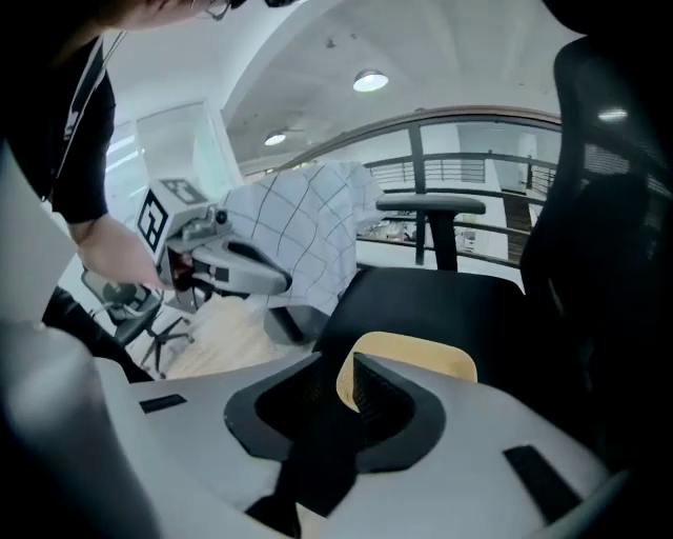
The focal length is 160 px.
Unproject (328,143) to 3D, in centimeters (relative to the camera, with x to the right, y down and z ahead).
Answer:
(-5.5, -90.5, 91.5)

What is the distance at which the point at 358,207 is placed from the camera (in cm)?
52.8

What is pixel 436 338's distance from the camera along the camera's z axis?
0.24 metres

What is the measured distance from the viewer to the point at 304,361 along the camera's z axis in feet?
0.30

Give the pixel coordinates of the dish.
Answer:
(415, 355)

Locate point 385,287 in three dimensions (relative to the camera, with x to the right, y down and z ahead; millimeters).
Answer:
(115, 33, 362)

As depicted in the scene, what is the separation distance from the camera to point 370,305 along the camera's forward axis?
33.7 cm

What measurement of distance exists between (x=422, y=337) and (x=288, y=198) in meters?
0.36

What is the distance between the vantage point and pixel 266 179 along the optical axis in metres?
0.25

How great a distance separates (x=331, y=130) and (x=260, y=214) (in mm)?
6090

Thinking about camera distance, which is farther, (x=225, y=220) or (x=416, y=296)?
(x=416, y=296)

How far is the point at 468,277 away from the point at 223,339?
1347 mm

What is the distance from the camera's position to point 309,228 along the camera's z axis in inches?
13.25

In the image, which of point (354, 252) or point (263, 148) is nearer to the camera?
point (354, 252)

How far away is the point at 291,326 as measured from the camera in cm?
77.0

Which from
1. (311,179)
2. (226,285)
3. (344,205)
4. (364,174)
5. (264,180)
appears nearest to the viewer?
(226,285)

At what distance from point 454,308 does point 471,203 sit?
0.21 m

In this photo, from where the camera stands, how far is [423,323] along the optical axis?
0.871 ft
